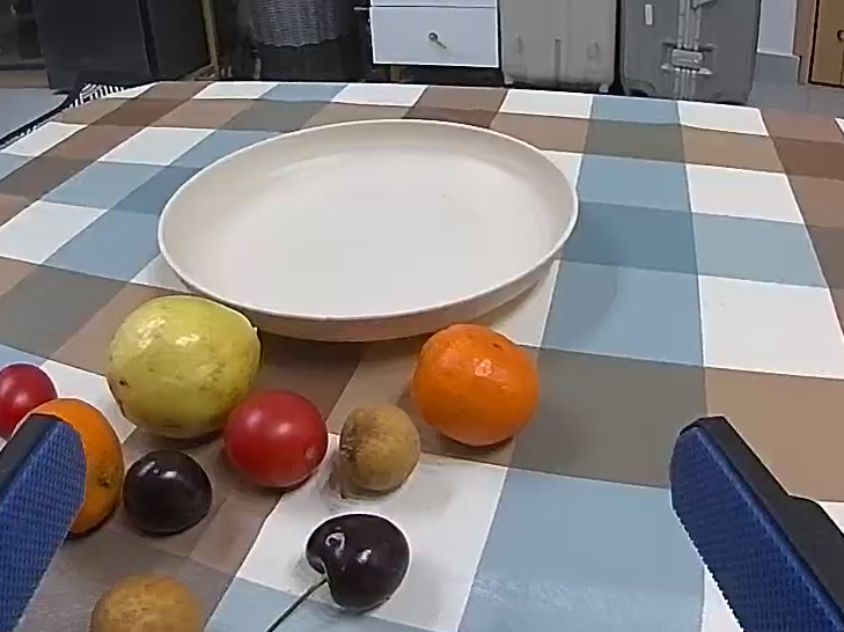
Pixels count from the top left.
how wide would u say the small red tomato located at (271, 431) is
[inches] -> Maybe 1.2 in.
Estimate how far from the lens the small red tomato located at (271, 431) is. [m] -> I'd say 0.206 m.
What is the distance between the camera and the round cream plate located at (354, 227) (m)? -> Around 0.357 m.
